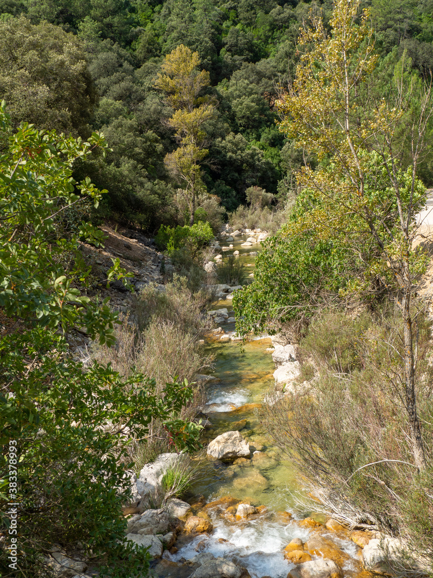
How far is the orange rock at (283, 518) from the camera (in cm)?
408.6
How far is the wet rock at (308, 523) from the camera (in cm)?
393.9
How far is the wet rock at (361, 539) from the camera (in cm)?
352.9
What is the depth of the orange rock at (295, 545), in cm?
363.3
